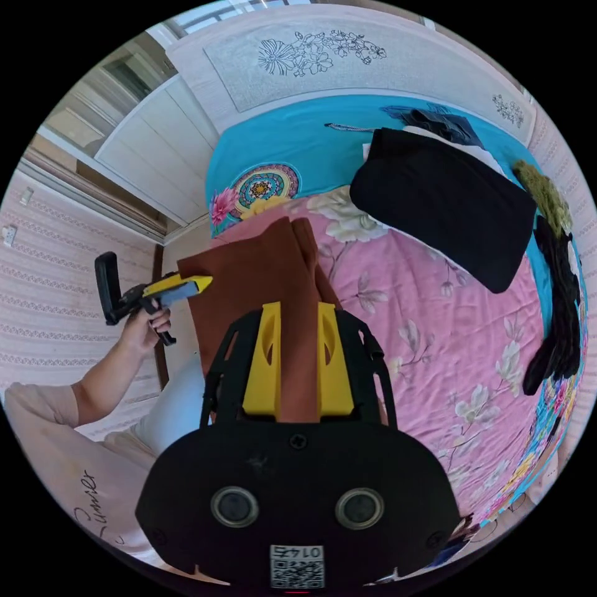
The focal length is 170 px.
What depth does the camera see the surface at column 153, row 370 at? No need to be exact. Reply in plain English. About 87 centimeters from the camera.
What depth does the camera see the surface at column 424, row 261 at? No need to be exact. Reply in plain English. About 25 centimeters from the camera.
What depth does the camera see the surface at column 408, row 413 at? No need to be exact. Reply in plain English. About 23 centimeters from the camera.
